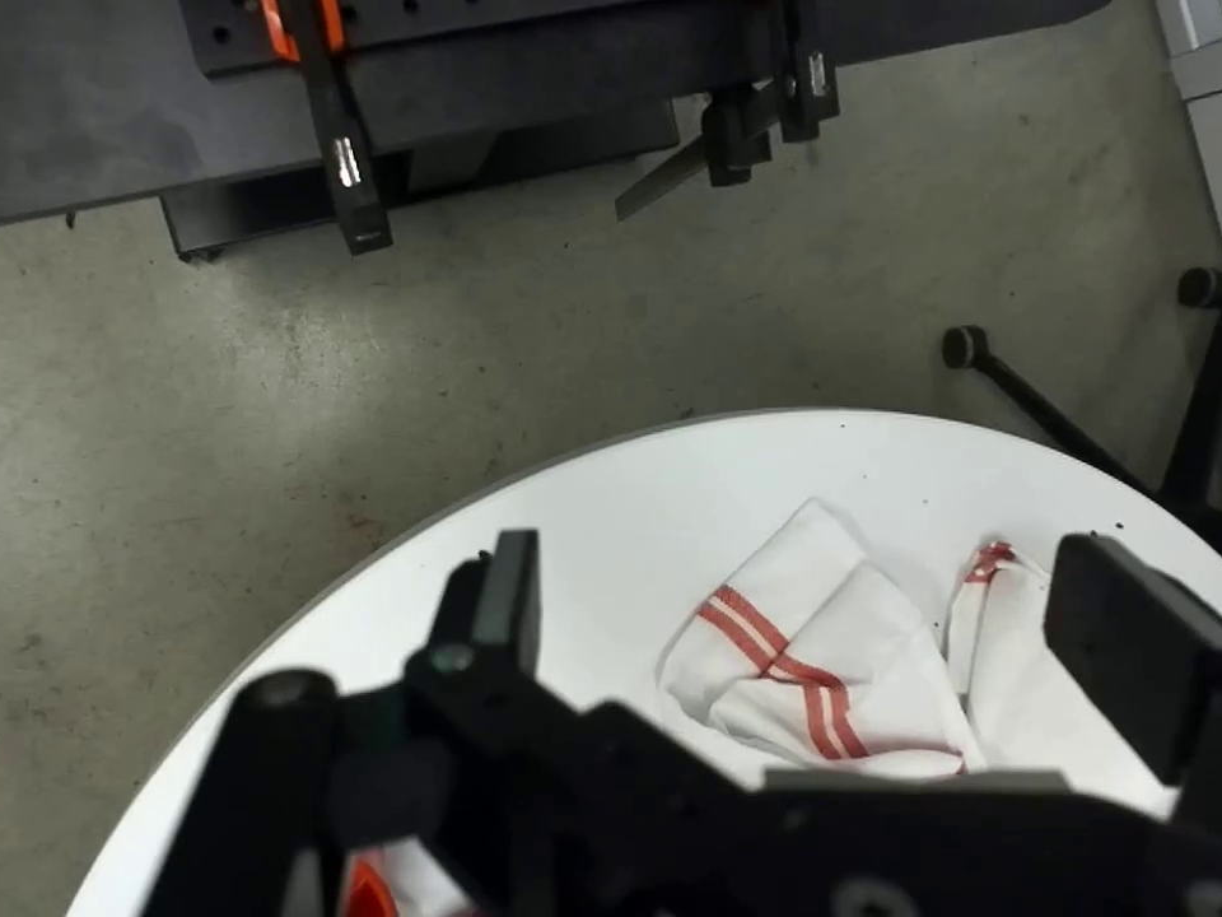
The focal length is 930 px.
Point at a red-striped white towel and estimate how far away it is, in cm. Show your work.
Pixel: (803, 666)
Opposite edges: (772, 752), (918, 610)
Span in pixels = √((918 − 772)² + (752 − 610)²) = 204 px
True span ≈ 11.0 cm
Distance from the camera = focal length × true span ÷ span in pixels = 930 × 11.0 ÷ 204 = 50.1 cm
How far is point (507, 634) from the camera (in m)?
0.124
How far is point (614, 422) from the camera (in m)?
1.278
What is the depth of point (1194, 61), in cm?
133.0
